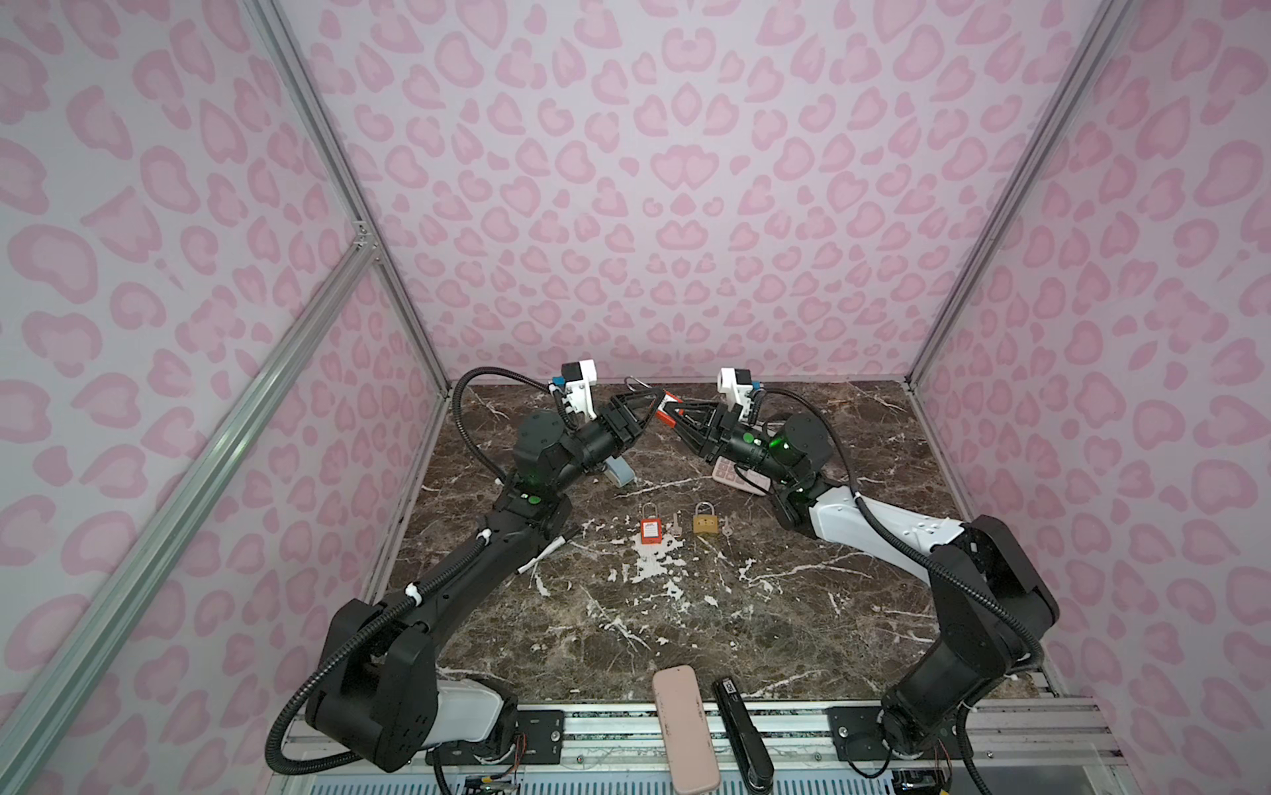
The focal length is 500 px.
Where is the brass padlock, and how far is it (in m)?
(709, 524), 0.967 m
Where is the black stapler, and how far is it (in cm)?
(756, 766), 68.6 cm
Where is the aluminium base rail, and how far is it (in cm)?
(1078, 746), 74.2 cm
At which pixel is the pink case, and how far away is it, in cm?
(690, 753), 71.3 cm
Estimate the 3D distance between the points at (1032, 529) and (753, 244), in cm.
74.7
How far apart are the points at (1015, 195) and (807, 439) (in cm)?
67.4
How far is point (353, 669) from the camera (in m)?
0.451
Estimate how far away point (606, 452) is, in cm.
67.6
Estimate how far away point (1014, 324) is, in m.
0.943
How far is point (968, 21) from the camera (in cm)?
73.0
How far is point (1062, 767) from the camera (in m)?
0.734
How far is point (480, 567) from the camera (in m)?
0.513
